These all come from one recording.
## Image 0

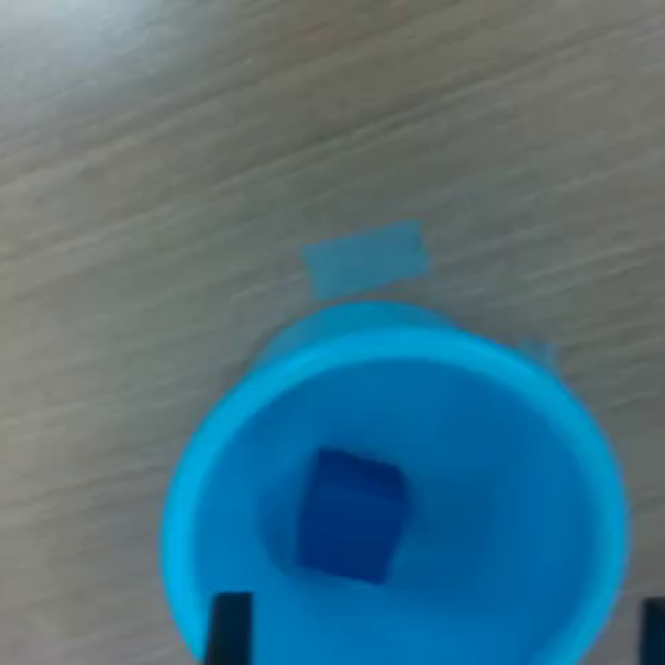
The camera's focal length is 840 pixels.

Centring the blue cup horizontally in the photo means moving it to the left.
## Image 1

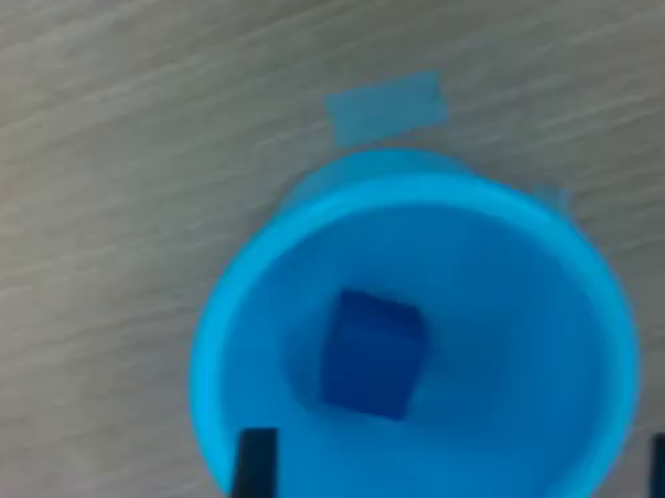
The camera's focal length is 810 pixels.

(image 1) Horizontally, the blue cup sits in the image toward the right.
